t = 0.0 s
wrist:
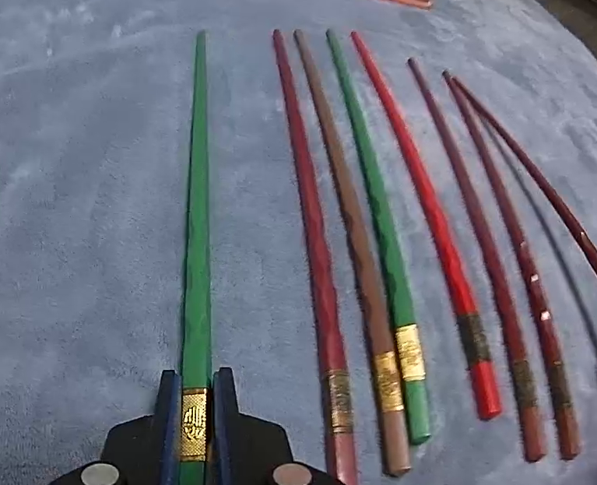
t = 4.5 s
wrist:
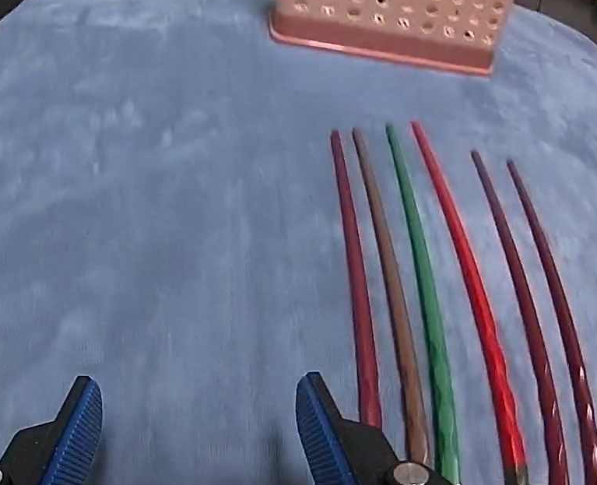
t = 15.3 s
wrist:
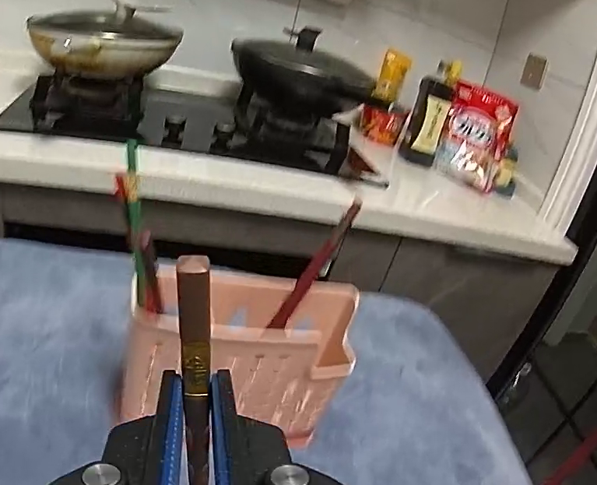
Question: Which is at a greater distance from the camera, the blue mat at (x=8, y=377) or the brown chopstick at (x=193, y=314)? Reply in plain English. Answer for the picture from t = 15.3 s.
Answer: The blue mat, it's more distant.

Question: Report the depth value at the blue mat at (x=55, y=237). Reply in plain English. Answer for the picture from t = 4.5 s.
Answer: Looks like 7.4 inches.

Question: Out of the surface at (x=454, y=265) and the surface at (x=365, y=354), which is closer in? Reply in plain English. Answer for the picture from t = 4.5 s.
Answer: The surface at (x=365, y=354).

